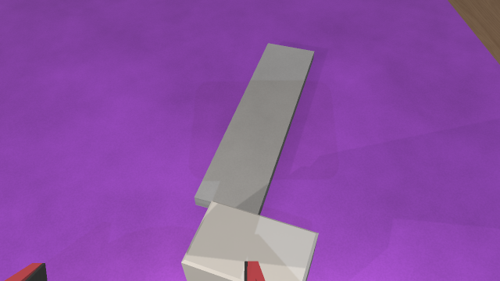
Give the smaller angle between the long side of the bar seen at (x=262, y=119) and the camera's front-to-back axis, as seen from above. approximately 18 deg
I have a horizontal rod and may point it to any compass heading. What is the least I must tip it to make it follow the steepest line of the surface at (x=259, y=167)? approximately 0 deg
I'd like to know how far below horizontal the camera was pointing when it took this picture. approximately 49 deg
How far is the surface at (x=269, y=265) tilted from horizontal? approximately 0 deg
